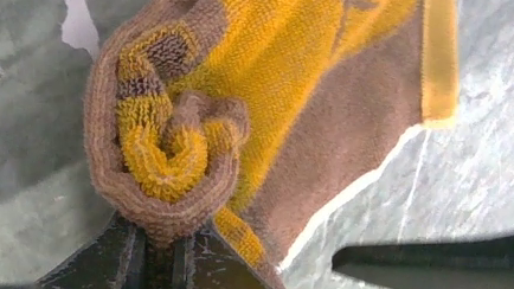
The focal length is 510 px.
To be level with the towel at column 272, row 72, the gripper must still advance 4.2 cm.
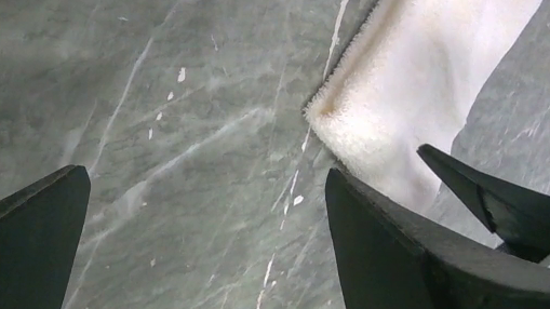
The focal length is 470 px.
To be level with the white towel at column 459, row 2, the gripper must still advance 18.2 cm.
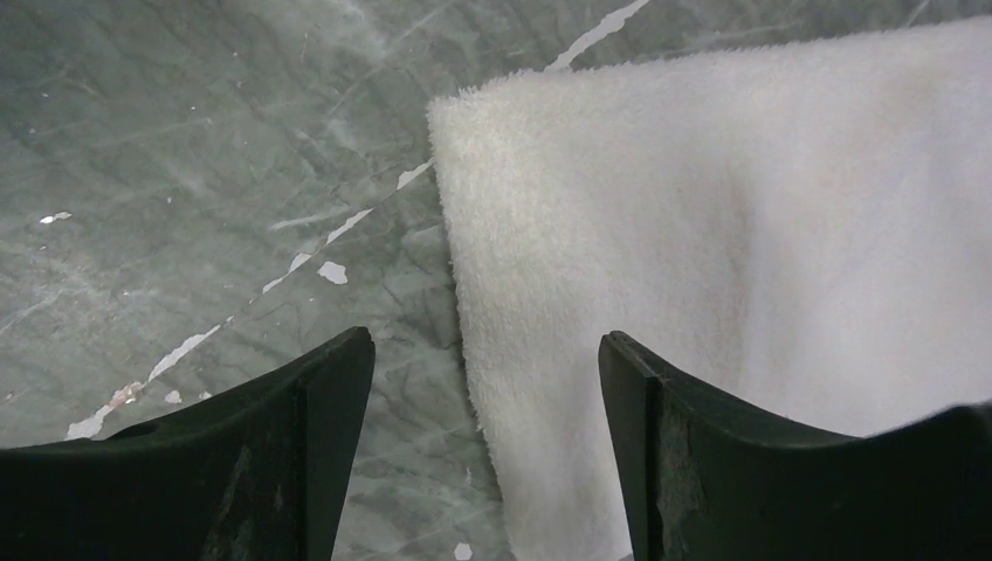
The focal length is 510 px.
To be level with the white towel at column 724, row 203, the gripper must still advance 6.8 cm.
